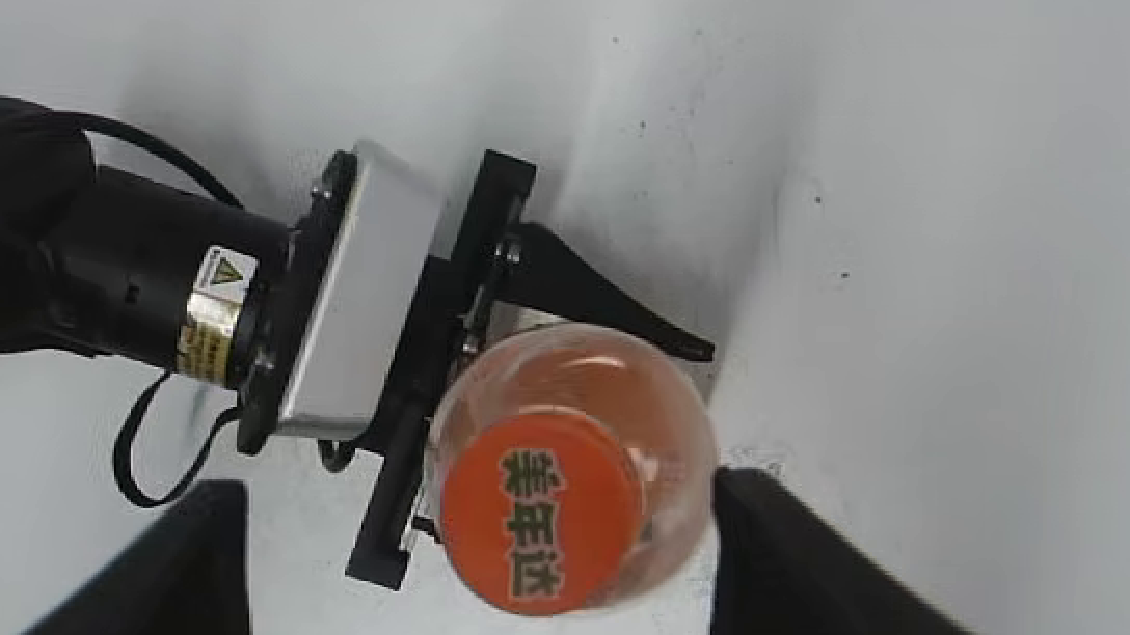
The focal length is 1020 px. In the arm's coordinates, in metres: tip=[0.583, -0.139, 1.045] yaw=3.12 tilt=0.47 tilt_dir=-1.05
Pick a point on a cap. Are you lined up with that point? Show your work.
Cap: pixel (543, 490)
Going straight down, the gripper lands at: (531, 506)
Error right in the image ~ 0.001 m
Error up in the image ~ 0.002 m
Image right, in the arm's axes = (cos(yaw), sin(yaw)) = (cos(3.12), sin(3.12)) = (-1.000, 0.022)
Image up, in the arm's axes = (-sin(yaw), cos(yaw)) = (-0.022, -1.000)
Move = error right * image right + error up * image up = 0.001 * (-1.000, 0.022) + 0.002 * (-0.022, -1.000) = (-0.001, -0.002) m
Goal = tip + move = (0.583, -0.139) + (-0.001, -0.002) = (0.582, -0.141) m
Length of the move = sqrt((-0.001)**2 + (-0.002)**2) = 0.002 m
Lined up (within 0.02 m)? 0.002 < 0.02, so yes
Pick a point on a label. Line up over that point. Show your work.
Label: pixel (225, 277)
Going straight down, the gripper lands at: (531, 506)
Error right in the image ~ -0.119 m
Error up in the image ~ 0.040 m
Image right, in the arm's axes = (cos(yaw), sin(yaw)) = (cos(3.12), sin(3.12)) = (-1.000, 0.022)
Image up, in the arm's axes = (-sin(yaw), cos(yaw)) = (-0.022, -1.000)
Move = error right * image right + error up * image up = -0.119 * (-1.000, 0.022) + 0.040 * (-0.022, -1.000) = (0.118, -0.043) m
Goal = tip + move = (0.583, -0.139) + (0.118, -0.043) = (0.701, -0.182) m
Length of the move = sqrt(0.118**2 + (-0.043)**2) = 0.126 m
Lined up to begin with (within 0.02 m)? 0.126 >= 0.02, so no
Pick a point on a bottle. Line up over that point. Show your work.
Bottle: pixel (572, 449)
Going straight down, the gripper lands at: (531, 506)
Error right in the image ~ 0.006 m
Error up in the image ~ 0.008 m
Image right, in the arm's axes = (cos(yaw), sin(yaw)) = (cos(3.12), sin(3.12)) = (-1.000, 0.022)
Image up, in the arm's axes = (-sin(yaw), cos(yaw)) = (-0.022, -1.000)
Move = error right * image right + error up * image up = 0.006 * (-1.000, 0.022) + 0.008 * (-0.022, -1.000) = (-0.006, -0.008) m
Goal = tip + move = (0.583, -0.139) + (-0.006, -0.008) = (0.577, -0.147) m
Length of the move = sqrt((-0.006)**2 + (-0.008)**2) = 0.010 m
Lined up to begin with (within 0.02 m)? 0.010 < 0.02, so yes
